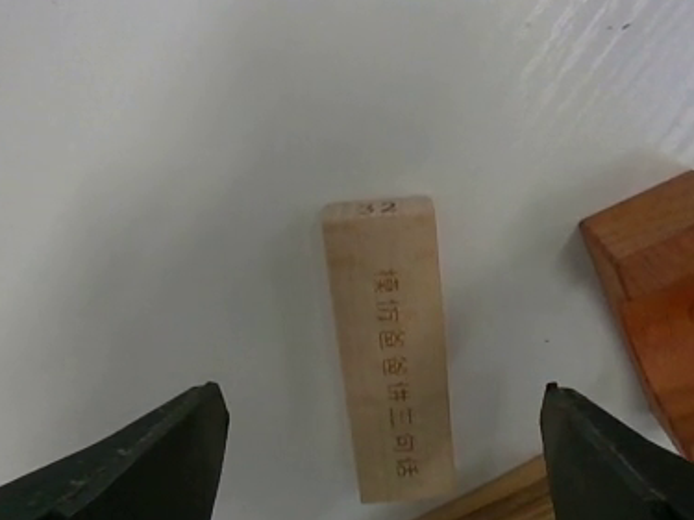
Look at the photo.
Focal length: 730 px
Query: To move the arch toward the middle of the image, do I slide it left or right? Format: JSON
Result: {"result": "left"}
Query: If the light tan rectangle and the arch swapped places, which way would the light tan rectangle have to move across the image, right or left? Format: JSON
Result: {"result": "right"}
